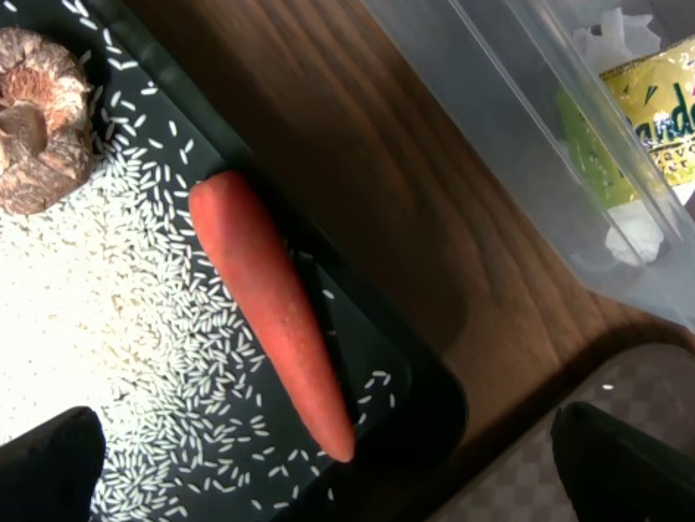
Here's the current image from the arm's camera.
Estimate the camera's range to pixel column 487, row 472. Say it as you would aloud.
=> twenty-five centimetres
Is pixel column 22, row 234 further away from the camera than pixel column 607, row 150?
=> yes
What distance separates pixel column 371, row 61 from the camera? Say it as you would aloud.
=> twenty-one centimetres
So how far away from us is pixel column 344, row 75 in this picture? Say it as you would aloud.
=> twenty-one centimetres
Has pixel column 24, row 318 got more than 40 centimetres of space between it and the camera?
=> no
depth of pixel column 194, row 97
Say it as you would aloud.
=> eighteen centimetres
